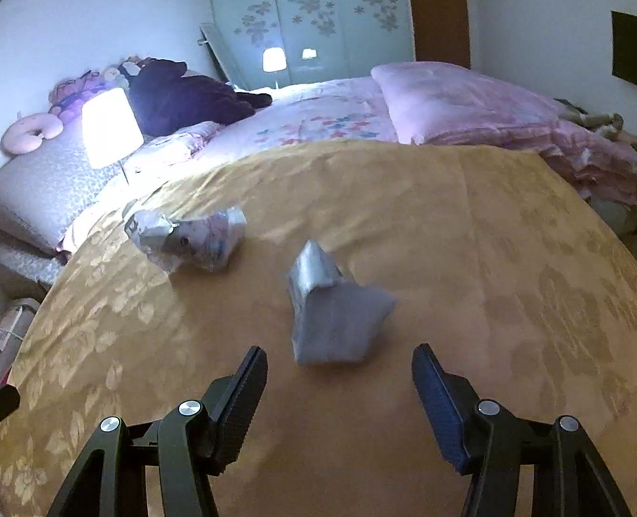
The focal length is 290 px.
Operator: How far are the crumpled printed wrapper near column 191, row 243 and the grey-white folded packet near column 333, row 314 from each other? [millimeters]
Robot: about 115 mm
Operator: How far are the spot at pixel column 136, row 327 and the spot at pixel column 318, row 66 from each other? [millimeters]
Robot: about 3522 mm
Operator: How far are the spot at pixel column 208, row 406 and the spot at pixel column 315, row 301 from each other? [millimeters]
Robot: about 67 mm
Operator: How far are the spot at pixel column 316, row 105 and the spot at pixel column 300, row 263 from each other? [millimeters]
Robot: about 1260 mm
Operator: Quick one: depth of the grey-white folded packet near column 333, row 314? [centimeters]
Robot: about 12.9 cm
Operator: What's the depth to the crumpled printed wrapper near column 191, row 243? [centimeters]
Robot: about 18.6 cm
